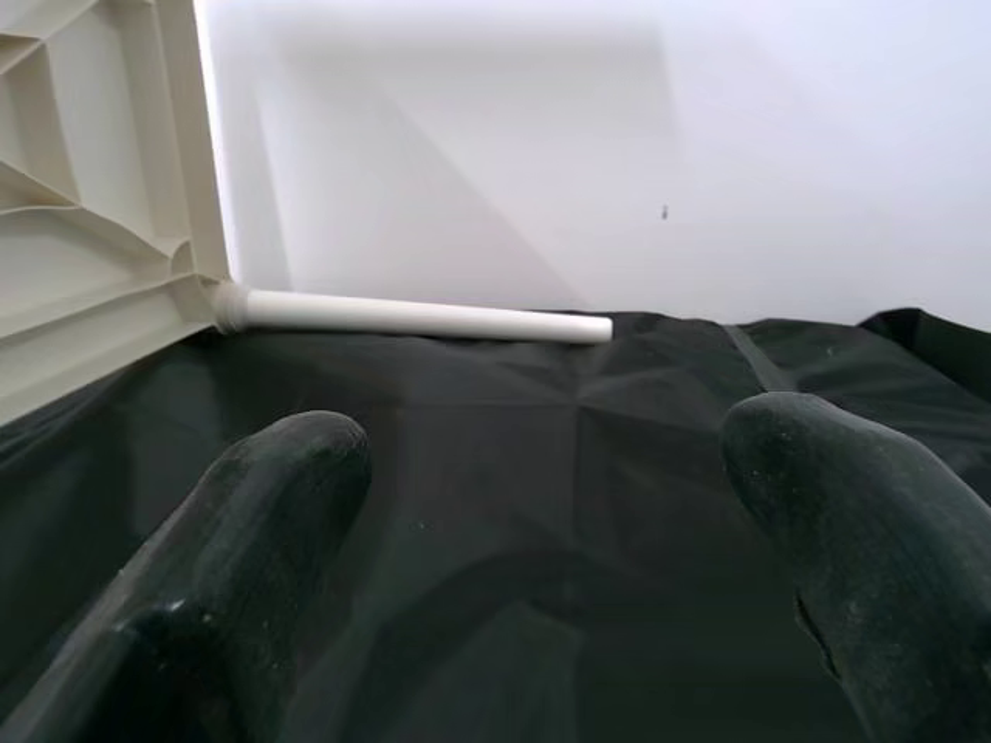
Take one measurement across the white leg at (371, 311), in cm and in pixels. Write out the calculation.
Physical size ≈ 37.6 cm
Opposite edges: (214, 306), (610, 321)
Apparent size = sqrt((610 - 214)^2 + (321 - 306)^2) = 396 px
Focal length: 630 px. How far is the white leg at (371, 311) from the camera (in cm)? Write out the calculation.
Distance from the camera = focal length * physical size / apparent size = 630 * 37.6 / 396 = 59.8 cm
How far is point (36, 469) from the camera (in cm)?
31.2
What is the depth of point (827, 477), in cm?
7.6
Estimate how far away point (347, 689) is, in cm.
18.2
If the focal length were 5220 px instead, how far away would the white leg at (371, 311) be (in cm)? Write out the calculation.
Distance from the camera = focal length * physical size / apparent size = 5220 * 37.6 / 396 = 495.6 cm
